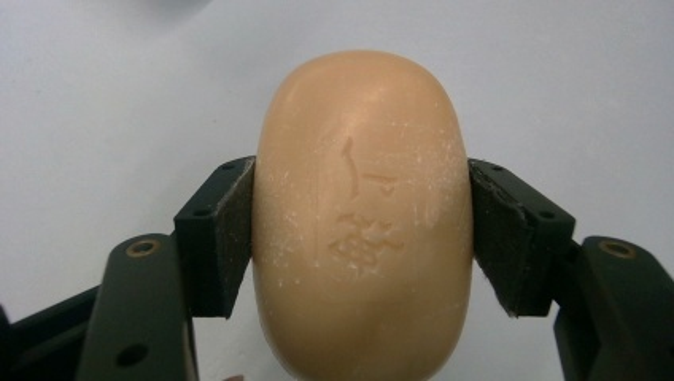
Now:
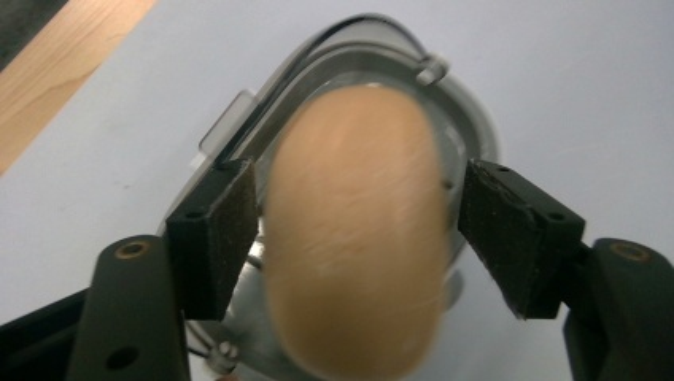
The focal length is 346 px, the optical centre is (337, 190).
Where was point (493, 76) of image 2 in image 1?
out of view
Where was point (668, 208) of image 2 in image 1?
out of view
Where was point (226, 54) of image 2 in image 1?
out of view
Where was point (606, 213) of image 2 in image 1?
out of view
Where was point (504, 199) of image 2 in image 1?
on the gripper
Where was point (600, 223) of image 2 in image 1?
out of view
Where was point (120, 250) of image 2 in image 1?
on the gripper
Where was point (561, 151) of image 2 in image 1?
out of view
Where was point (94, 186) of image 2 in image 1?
out of view
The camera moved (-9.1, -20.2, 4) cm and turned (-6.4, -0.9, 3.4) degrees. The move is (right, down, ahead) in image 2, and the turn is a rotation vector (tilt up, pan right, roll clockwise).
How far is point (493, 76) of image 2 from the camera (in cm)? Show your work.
Match in image 1: out of view, so can't triangulate
Depth ≈ 17.2 cm
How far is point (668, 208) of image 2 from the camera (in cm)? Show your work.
Match in image 1: out of view, so can't triangulate
Depth ≈ 16.1 cm
